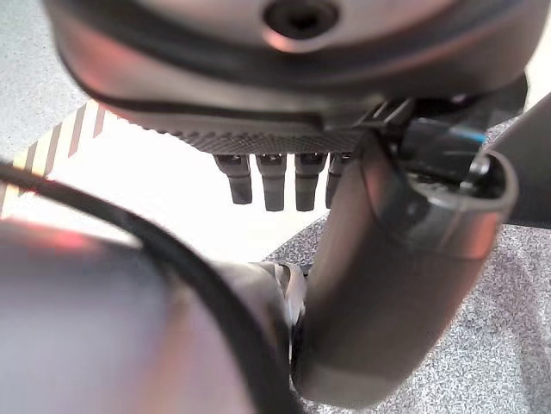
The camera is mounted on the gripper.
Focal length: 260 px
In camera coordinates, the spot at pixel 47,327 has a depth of 3.0 in.
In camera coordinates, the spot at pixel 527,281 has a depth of 19.3 in.
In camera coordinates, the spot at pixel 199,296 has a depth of 2.6 in.
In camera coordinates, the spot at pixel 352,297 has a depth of 3.3 in.
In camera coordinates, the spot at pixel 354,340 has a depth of 3.2 in.
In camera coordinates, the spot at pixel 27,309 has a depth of 3.0 in.
